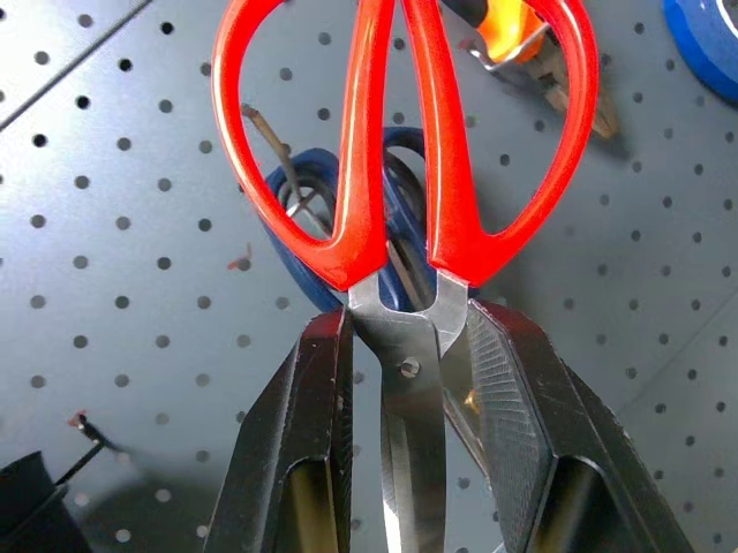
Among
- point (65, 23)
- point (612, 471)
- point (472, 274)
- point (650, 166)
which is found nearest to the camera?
point (612, 471)

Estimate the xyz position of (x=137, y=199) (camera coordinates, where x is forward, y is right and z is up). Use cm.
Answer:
(21.1, -10.6, 3.6)

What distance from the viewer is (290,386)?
0.074 metres

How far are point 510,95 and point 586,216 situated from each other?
0.075m

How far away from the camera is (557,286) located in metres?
0.239

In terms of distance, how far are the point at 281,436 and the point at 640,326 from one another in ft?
0.808

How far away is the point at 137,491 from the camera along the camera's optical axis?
0.212 meters

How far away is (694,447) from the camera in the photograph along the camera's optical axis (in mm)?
255

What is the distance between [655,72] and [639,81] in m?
0.011

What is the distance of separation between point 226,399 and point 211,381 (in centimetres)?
1.1

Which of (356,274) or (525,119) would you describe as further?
(525,119)

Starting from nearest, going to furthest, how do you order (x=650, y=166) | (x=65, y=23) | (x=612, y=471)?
(x=612, y=471) → (x=65, y=23) → (x=650, y=166)

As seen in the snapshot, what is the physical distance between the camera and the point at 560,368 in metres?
0.073

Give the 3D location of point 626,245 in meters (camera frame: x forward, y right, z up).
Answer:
(0.245, 0.142, 0.017)

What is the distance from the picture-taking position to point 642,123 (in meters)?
0.244

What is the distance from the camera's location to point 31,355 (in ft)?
0.678

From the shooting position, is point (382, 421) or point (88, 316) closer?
point (382, 421)

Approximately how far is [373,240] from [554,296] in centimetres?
17.4

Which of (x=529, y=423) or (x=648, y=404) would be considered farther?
(x=648, y=404)

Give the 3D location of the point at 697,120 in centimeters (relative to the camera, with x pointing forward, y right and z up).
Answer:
(24.7, 18.3, 8.7)

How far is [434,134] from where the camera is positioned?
0.310 feet

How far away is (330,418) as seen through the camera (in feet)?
0.220
